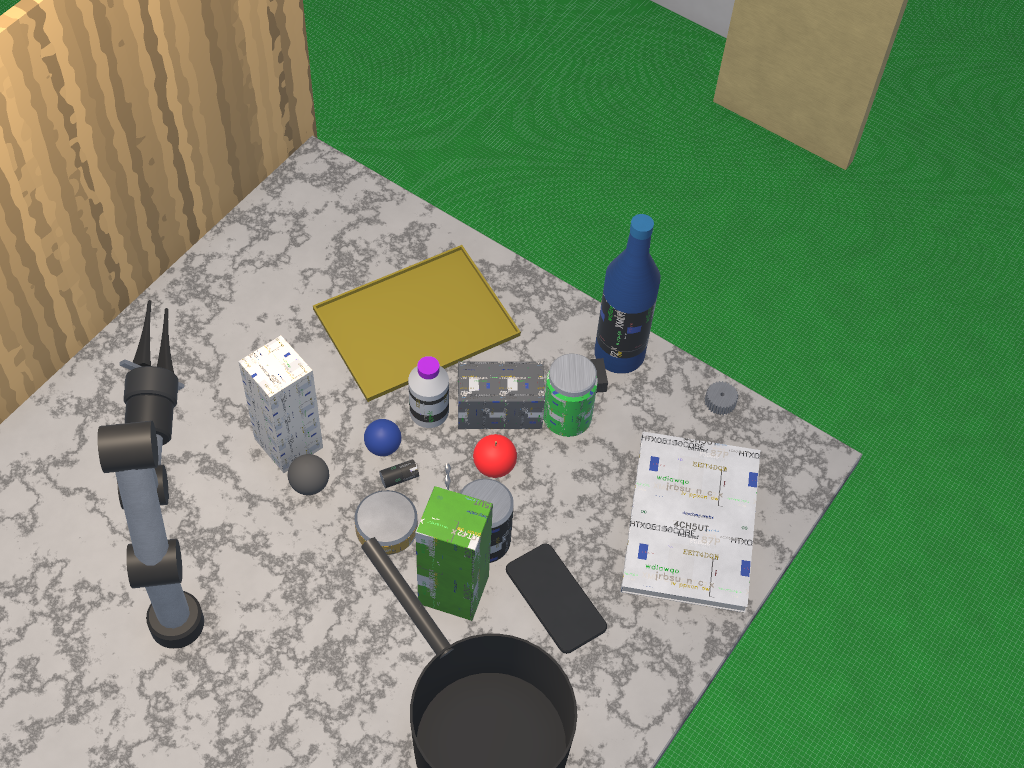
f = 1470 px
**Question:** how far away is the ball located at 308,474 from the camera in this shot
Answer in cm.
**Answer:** 199

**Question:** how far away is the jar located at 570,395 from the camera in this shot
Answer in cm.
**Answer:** 201

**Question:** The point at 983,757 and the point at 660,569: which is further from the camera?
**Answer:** point at 983,757

